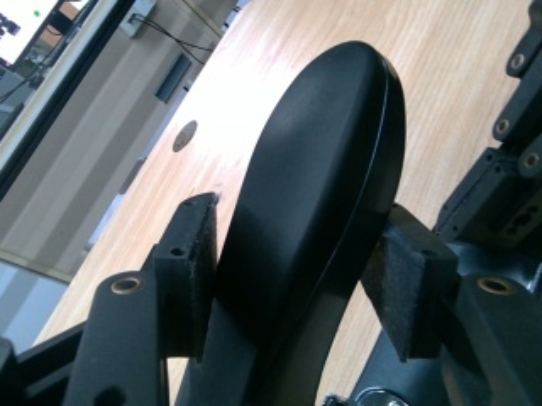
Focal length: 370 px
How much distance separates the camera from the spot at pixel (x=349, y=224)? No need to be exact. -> 8 cm
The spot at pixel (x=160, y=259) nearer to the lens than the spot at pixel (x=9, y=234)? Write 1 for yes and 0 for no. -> 1
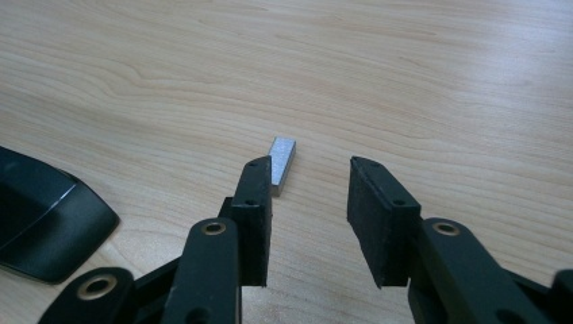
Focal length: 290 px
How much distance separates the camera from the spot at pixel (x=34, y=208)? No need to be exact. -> 14 cm
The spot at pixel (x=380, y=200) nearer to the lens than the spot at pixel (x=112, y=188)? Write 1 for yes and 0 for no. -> 1
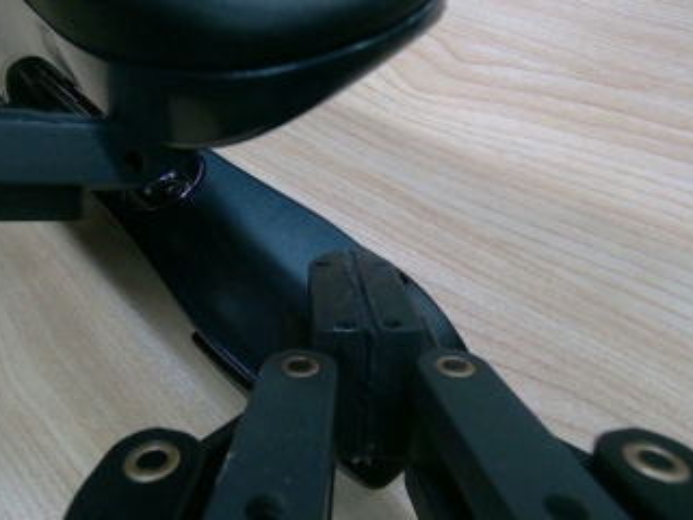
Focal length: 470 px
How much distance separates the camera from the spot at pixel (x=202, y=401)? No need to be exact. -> 12 cm
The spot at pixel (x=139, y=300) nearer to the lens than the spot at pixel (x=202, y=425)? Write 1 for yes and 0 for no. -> 0
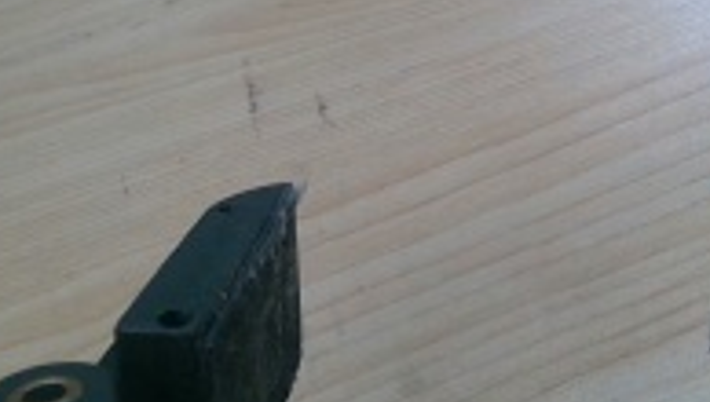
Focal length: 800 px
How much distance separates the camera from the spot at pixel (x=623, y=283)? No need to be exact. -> 18 cm
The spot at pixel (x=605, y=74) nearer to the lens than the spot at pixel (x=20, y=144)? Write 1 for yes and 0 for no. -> 1
